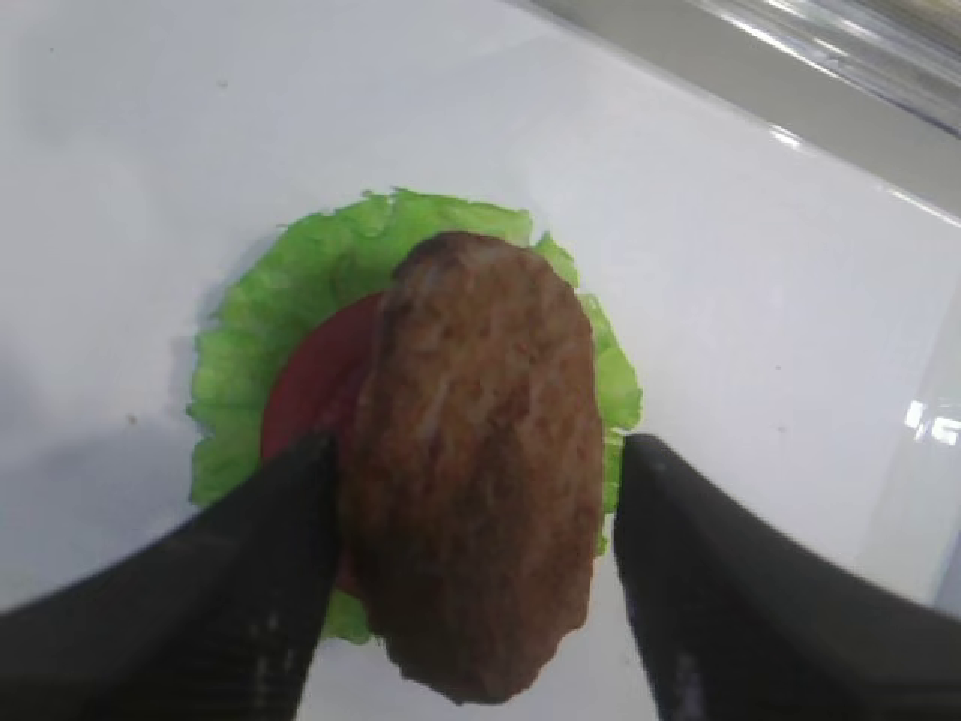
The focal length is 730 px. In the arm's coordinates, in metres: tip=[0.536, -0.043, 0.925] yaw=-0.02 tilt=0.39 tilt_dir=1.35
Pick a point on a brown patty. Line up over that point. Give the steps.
Brown patty: pixel (478, 451)
Going straight down, the gripper lands at: (482, 488)
Gap right in the picture ≈ -0.002 m
Gap up in the picture ≈ 0.007 m
Picture right, in the arm's axes = (cos(yaw), sin(yaw)) = (cos(-0.02), sin(-0.02)) = (1.000, -0.020)
Picture up, in the arm's axes = (-sin(yaw), cos(yaw)) = (0.020, 1.000)
Move = gap right × picture right + gap up × picture up = -0.002 × (1.000, -0.020) + 0.007 × (0.020, 1.000) = (-0.002, 0.007) m
New position = tip + move = (0.536, -0.043) + (-0.002, 0.007) = (0.534, -0.036) m
Distance to move = √((-0.002)² + 0.007²) = 0.007 m
Lined up before the move (within 0.02 m)? 0.007 < 0.02, so yes
